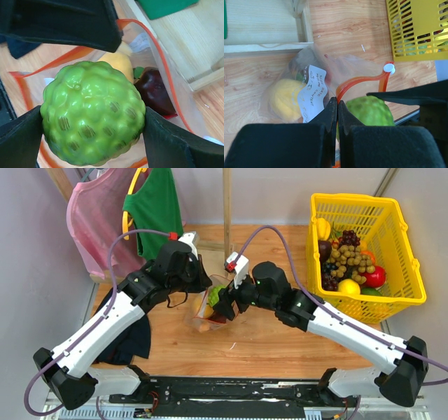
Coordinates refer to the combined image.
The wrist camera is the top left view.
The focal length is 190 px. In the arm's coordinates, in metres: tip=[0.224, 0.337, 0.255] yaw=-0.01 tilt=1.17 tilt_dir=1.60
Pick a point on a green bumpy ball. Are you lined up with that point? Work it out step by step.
Green bumpy ball: pixel (93, 112)
Where the gripper would land if lowered straight down: (93, 111)
Offset right in the picture ≈ 0.005 m
Offset up in the picture ≈ -0.008 m
Picture right, in the arm's axes = (cos(yaw), sin(yaw)) = (cos(-0.01), sin(-0.01)) = (1.000, -0.010)
Picture up, in the arm's axes = (-sin(yaw), cos(yaw)) = (0.010, 1.000)
Move = offset right × picture right + offset up × picture up = 0.005 × (1.000, -0.010) + (-0.008) × (0.010, 1.000) = (0.005, -0.008) m
New position = tip + move = (0.224, 0.337) + (0.005, -0.008) = (0.229, 0.329) m
Length of the move = √(0.005² + (-0.008)²) = 0.009 m
Lined up (within 0.02 m)? 0.009 < 0.02, so yes
